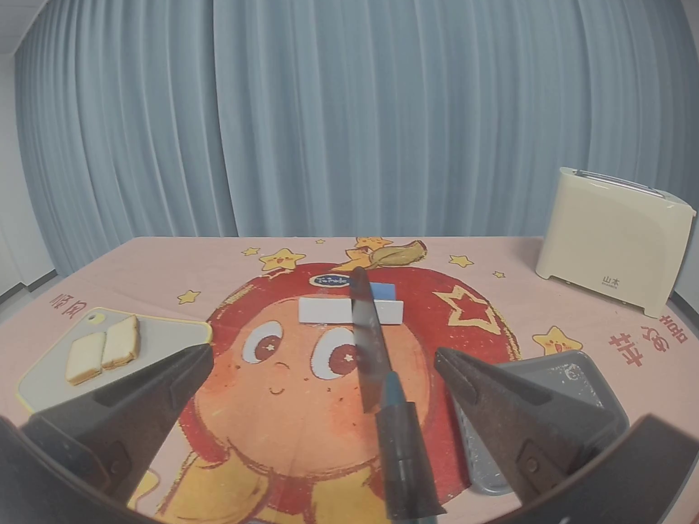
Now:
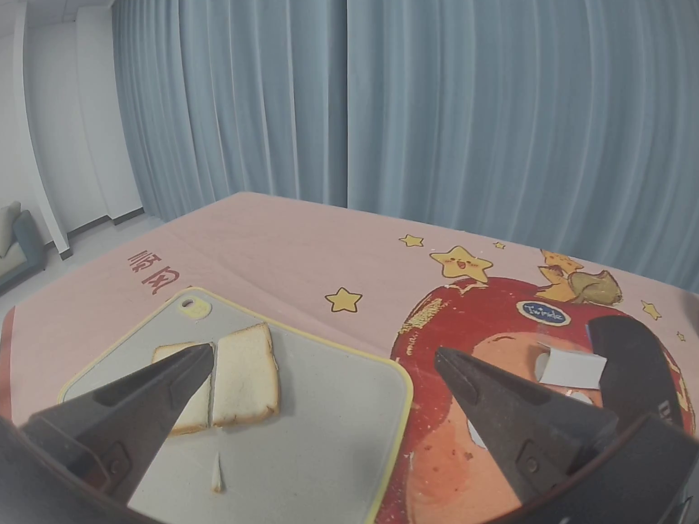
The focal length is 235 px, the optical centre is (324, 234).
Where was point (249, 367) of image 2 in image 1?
[122, 337]
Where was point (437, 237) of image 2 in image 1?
[271, 245]
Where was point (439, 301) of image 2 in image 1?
[251, 286]
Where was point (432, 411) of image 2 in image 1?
[222, 345]
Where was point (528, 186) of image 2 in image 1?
[383, 188]
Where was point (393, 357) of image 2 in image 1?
[207, 321]
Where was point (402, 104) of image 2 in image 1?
[268, 140]
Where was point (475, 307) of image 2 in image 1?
[275, 285]
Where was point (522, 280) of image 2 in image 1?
[324, 262]
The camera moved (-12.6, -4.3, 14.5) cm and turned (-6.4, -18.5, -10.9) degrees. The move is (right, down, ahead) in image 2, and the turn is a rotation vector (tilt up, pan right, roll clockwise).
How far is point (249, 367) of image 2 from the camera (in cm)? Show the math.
Same point in image 1: (122, 337)
Lens distortion: too large to triangulate
Depth ≈ 15.8 cm
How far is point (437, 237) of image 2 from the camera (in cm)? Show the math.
Same point in image 1: (271, 245)
Lens distortion: too large to triangulate
Depth ≈ 34.8 cm
